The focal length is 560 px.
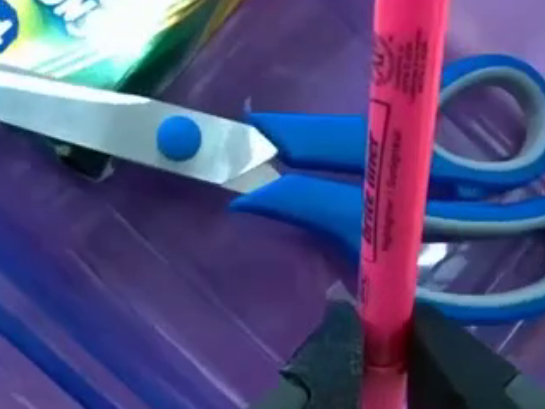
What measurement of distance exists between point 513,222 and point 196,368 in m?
0.095

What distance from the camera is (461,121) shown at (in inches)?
6.40

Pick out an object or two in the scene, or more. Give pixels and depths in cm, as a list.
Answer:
- pink marker [401,112]: 7.5 cm

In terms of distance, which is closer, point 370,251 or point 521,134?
point 370,251

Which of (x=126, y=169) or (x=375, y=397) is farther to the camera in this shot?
(x=126, y=169)

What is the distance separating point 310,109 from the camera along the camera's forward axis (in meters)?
0.161

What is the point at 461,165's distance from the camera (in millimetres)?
151

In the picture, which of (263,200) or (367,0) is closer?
(263,200)

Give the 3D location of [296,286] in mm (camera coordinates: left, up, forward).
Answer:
(-7, -23, 155)

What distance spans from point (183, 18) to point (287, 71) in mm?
34

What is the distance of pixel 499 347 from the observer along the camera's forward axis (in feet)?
0.502

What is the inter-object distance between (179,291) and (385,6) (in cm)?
10.4

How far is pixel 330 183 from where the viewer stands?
14.3 centimetres

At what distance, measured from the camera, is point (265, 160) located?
0.474ft

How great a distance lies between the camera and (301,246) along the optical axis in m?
0.156

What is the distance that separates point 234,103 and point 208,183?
24 millimetres

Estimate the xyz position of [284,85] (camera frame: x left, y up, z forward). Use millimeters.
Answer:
(-4, 34, 162)

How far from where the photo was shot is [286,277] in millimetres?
155
